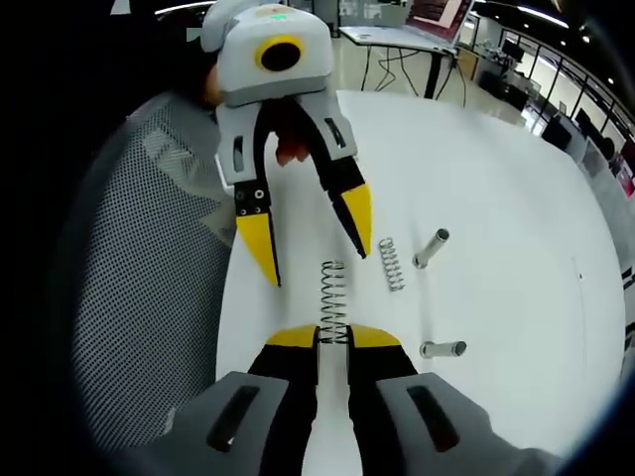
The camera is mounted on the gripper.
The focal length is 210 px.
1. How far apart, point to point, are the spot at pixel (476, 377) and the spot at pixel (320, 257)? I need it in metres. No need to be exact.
0.21 m.
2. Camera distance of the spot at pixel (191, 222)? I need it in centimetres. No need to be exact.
19 cm.
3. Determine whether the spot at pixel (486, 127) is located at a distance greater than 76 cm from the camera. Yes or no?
No.
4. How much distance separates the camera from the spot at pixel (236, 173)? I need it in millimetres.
121 mm.
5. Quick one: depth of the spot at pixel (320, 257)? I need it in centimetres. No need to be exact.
21 cm.
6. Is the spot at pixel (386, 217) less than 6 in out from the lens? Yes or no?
No.
